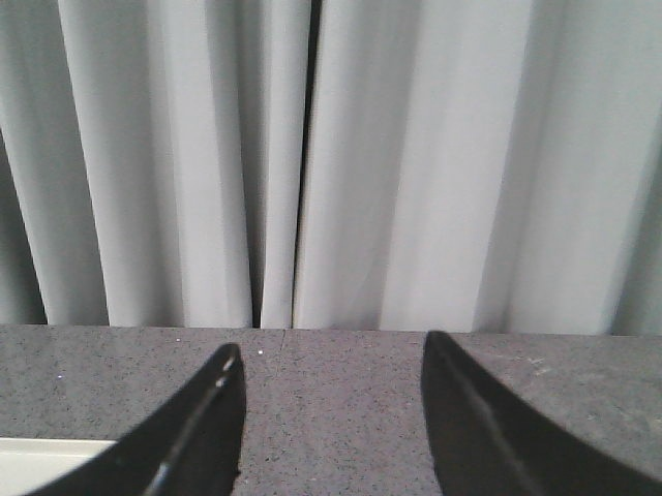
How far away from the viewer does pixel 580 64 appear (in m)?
0.564

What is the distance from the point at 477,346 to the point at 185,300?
38.2 centimetres

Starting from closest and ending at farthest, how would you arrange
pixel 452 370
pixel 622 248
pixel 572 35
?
pixel 452 370
pixel 572 35
pixel 622 248

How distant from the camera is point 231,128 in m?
0.562

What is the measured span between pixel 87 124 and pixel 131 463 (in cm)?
56.3

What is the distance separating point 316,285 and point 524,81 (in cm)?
33.3

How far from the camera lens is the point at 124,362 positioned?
1.970ft

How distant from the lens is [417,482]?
456 millimetres

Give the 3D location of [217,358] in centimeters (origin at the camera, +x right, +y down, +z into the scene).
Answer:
(-2.2, 2.4, 10.2)

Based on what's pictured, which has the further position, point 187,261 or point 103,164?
point 187,261

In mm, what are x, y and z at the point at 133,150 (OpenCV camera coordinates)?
(-226, -100, 598)

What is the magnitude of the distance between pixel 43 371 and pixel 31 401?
0.049m

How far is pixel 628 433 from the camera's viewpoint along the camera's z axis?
0.511 m

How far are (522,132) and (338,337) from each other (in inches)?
12.98

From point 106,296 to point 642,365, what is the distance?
2.246 feet

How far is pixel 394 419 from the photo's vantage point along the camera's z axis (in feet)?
1.719

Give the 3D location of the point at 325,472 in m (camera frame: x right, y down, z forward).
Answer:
(-0.002, 0.214, 0.463)

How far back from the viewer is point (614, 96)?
0.565m

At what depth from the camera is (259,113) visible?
578mm

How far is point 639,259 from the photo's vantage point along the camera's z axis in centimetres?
66.0

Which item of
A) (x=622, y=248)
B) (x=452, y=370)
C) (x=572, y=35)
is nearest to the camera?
(x=452, y=370)

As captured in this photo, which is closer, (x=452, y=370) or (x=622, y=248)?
(x=452, y=370)

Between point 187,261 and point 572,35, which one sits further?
point 187,261
